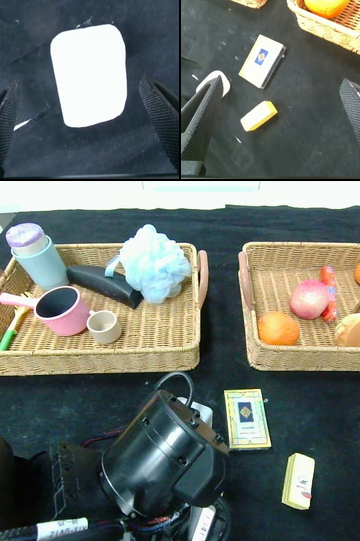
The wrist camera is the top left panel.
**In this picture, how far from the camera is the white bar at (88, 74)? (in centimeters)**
~13.2cm

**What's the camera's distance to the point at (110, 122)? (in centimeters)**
~17.7cm

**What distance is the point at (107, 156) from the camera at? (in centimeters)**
~19.1cm

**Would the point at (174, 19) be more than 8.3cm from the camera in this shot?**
yep

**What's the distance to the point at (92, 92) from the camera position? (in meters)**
~0.138m

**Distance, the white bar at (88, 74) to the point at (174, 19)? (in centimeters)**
~9.8cm

